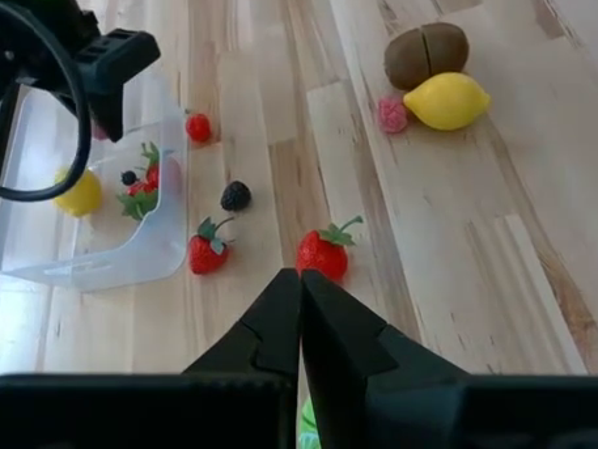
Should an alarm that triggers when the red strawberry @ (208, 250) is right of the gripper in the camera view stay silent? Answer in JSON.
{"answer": "yes"}
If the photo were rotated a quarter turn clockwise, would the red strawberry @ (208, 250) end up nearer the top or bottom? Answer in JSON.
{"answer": "top"}
